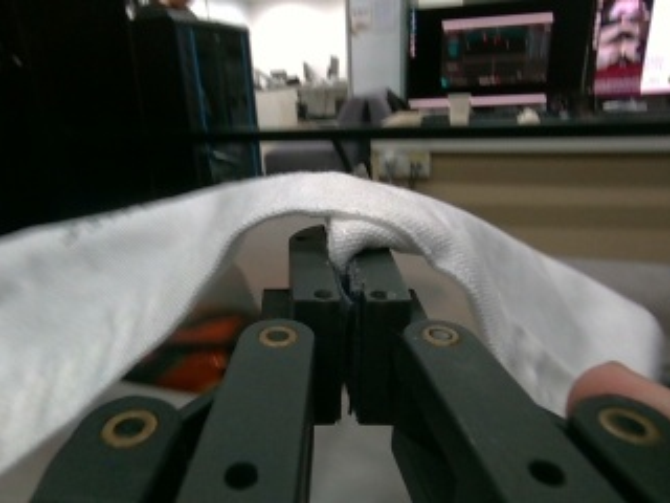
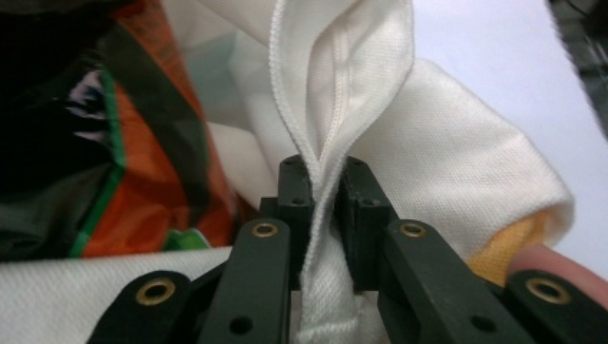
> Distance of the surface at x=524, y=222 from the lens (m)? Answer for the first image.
1.54
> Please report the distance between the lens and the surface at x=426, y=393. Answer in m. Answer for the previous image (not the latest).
0.07
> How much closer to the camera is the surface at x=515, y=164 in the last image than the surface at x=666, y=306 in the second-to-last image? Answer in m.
1.77
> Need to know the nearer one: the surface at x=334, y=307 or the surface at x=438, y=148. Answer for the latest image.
surface at x=334, y=307
